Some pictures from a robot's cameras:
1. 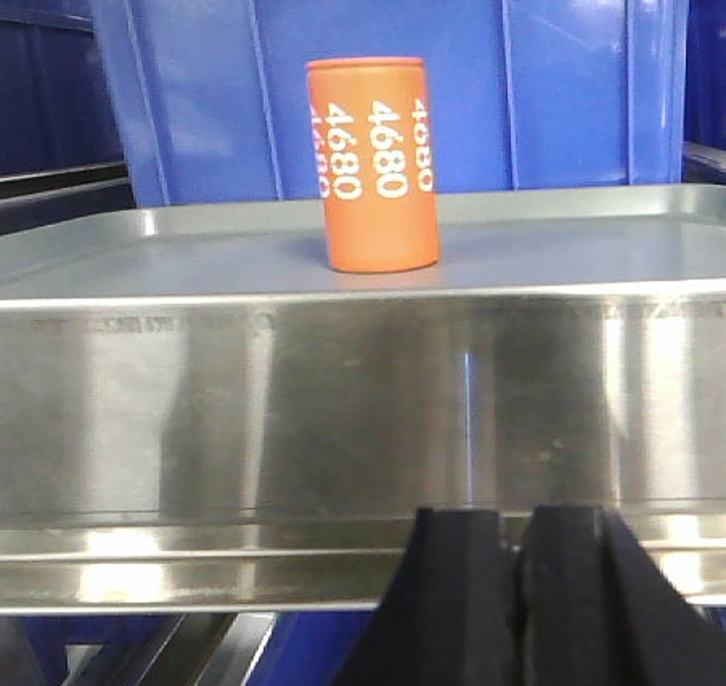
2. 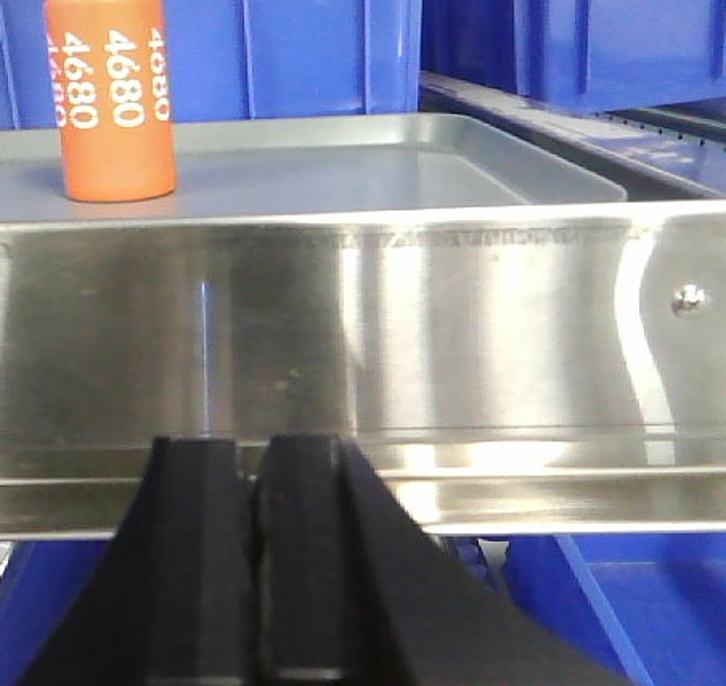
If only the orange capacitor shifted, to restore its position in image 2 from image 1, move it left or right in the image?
Left
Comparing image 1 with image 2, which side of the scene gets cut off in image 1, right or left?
Right
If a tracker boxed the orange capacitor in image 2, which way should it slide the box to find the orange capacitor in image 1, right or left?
Right
